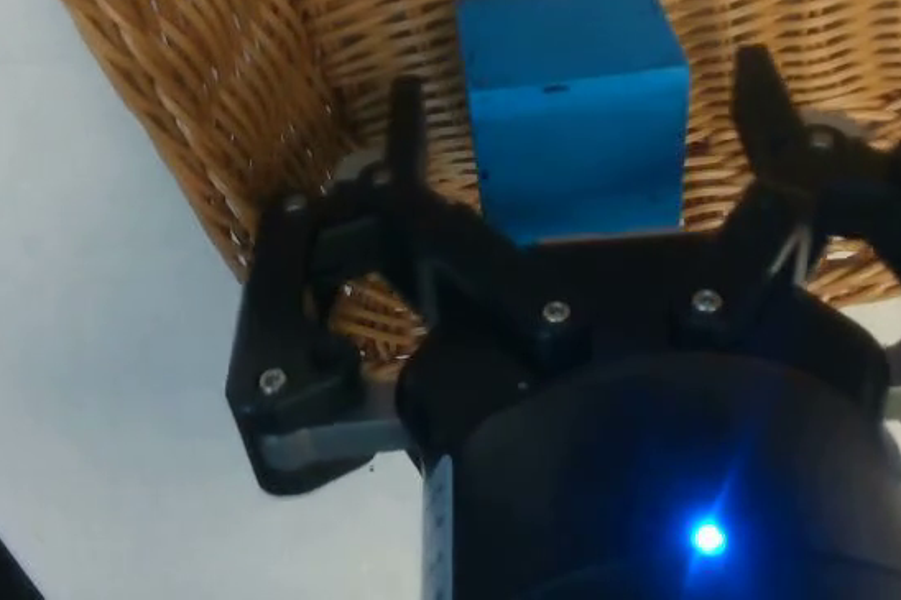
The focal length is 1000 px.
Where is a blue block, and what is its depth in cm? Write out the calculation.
Position in the image: (572, 138)
Edge pixels: (471, 123), (687, 94)
Apparent size = sqrt((687 - 471)**2 + (123 - 94)**2) = 218 px
Physical size ~ 5.0 cm
Distance from the camera = focal length * physical size / apparent size = 1000 * 5.0 / 218 = 22.9 cm
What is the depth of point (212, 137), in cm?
24.4
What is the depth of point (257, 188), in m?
0.258
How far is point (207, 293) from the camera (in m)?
0.364
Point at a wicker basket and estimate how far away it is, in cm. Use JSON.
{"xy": [160, 25], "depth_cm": 22.8}
